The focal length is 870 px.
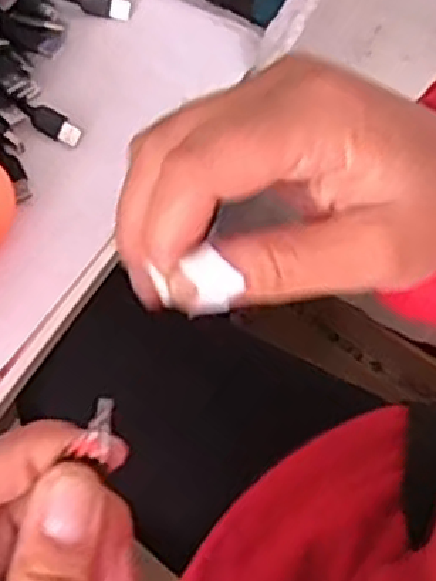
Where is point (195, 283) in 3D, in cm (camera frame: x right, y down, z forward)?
(-0.7, -0.2, 25.0)

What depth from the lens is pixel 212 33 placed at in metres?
0.572

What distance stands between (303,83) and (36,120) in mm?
315

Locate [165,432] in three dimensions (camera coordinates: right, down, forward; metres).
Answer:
(-0.033, 0.088, 0.550)

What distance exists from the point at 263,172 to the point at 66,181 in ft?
0.946

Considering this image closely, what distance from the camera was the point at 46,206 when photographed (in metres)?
0.496

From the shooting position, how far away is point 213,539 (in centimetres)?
46.6

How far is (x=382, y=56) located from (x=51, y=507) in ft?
2.325

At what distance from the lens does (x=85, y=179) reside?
506 millimetres

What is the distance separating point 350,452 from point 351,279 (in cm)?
22.8

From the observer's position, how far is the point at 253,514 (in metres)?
0.462

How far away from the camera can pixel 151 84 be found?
0.545 meters

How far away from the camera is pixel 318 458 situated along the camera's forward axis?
1.518 ft

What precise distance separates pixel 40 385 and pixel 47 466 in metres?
0.318

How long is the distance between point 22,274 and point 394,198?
27.4 centimetres

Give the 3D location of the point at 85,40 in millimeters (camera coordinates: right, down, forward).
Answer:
(-86, -163, 555)

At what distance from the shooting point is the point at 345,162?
244mm

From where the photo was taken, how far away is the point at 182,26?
1.896ft
